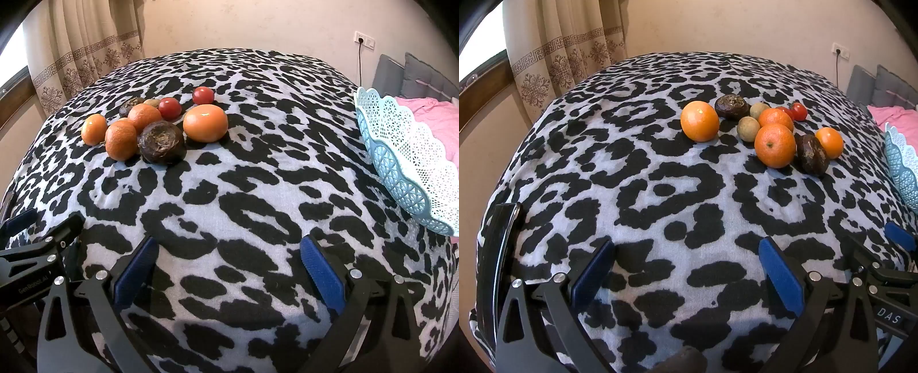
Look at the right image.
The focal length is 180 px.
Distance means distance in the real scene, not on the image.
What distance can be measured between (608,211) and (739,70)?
0.36m

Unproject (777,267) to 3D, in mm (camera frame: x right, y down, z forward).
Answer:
(49, 42, 79)

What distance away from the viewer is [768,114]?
0.15 metres

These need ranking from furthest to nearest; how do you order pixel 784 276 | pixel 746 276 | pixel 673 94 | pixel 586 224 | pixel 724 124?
pixel 673 94 > pixel 724 124 > pixel 586 224 > pixel 746 276 > pixel 784 276

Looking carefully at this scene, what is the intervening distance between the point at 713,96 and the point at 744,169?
0.14m

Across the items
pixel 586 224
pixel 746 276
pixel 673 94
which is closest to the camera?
pixel 746 276

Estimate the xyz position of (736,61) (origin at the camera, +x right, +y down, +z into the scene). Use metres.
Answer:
(0.126, -0.320, 0.346)

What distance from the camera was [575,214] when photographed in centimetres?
12.2

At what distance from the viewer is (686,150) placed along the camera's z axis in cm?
16.2

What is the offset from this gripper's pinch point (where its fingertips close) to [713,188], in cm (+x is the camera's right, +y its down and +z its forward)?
(2.1, -3.6, 0.5)

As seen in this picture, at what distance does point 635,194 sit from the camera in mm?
134

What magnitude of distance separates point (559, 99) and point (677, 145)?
0.26m

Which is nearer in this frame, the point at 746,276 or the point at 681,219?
the point at 746,276

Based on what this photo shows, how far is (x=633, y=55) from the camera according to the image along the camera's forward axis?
933mm

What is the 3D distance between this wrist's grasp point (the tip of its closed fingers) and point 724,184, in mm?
50

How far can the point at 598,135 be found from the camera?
0.600ft

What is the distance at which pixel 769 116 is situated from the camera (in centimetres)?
15.0

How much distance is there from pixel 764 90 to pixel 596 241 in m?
0.30

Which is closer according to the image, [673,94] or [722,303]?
[722,303]

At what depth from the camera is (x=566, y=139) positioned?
174mm

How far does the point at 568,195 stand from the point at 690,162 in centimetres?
11.3

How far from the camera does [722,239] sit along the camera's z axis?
0.11 meters

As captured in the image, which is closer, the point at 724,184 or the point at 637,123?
the point at 724,184

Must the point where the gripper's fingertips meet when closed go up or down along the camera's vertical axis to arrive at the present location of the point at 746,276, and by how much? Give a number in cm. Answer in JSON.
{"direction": "down", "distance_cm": 1.9}

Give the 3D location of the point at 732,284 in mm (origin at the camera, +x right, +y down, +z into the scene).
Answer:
(27, 57, 93)

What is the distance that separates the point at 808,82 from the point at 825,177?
0.35 metres

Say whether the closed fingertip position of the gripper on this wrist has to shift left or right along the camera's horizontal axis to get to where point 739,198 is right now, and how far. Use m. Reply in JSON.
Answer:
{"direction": "right", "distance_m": 0.041}
